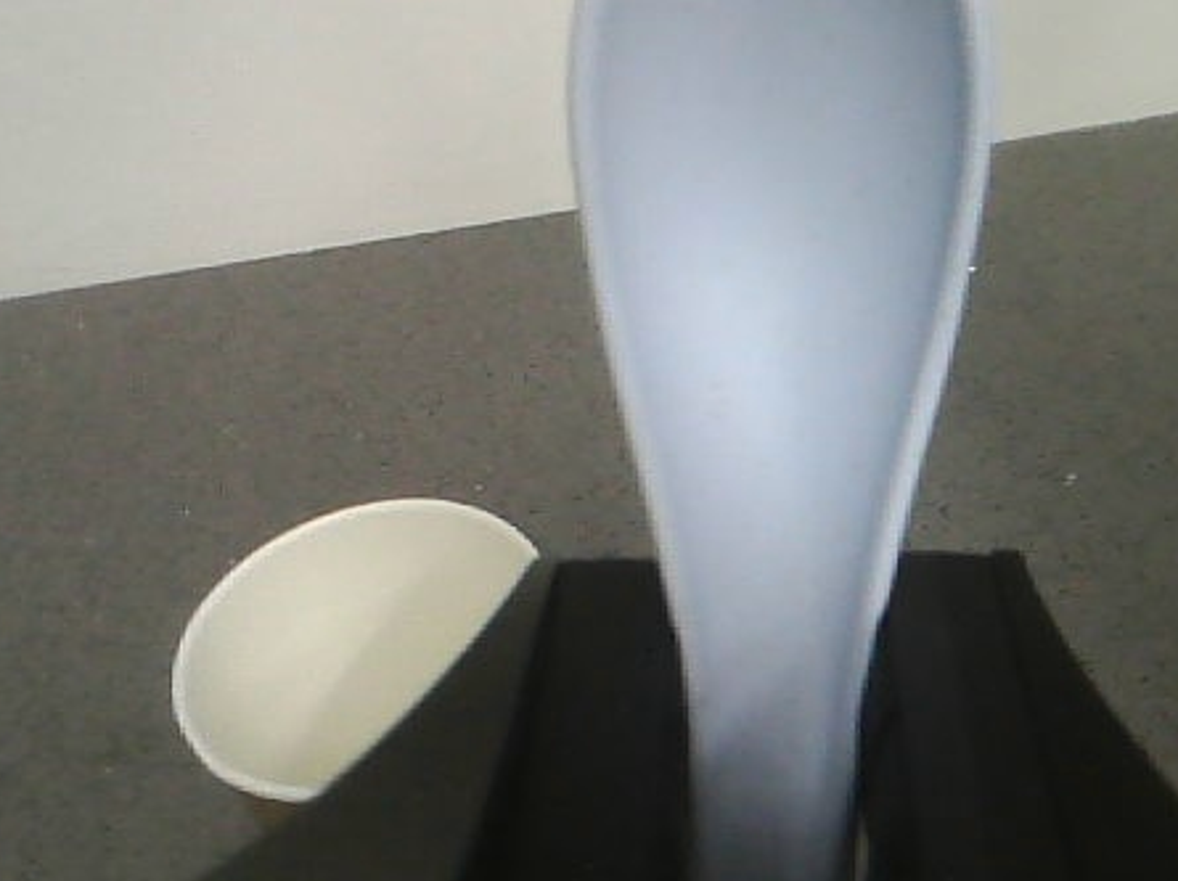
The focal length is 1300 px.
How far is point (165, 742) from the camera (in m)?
0.441
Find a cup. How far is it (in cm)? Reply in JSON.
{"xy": [337, 623], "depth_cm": 35.2}
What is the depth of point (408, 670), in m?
0.361
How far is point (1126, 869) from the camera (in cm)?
7.5
